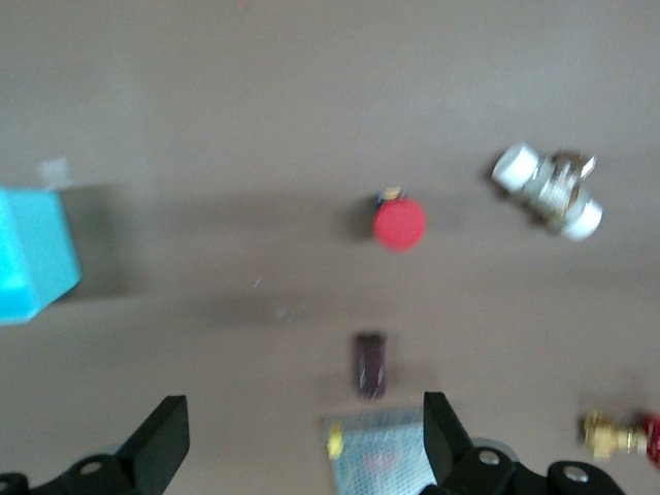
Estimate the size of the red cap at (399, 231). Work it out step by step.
True span ≈ 4.0 cm
Edges: (399, 198), (399, 250)
Span in pixels = 250 − 198 = 52 px
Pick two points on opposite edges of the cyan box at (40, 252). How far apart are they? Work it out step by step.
True span ≈ 10.6 cm
Edges: (40, 190), (40, 310)
Span in pixels = 310 − 190 = 120 px
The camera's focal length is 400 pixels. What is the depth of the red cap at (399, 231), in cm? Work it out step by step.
Distance = focal length × true span / span in pixels = 400 × 4.0 / 52 = 30.8 cm
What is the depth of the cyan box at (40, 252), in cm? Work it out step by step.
Distance = focal length × true span / span in pixels = 400 × 10.6 / 120 = 35.3 cm
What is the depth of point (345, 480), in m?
0.412
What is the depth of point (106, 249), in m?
0.392
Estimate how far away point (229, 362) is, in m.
0.419
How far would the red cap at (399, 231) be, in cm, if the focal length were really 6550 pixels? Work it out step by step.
Distance = focal length × true span / span in pixels = 6550 × 4.0 / 52 = 503.8 cm
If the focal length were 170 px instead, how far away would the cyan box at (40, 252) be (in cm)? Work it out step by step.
Distance = focal length × true span / span in pixels = 170 × 10.6 / 120 = 15.0 cm
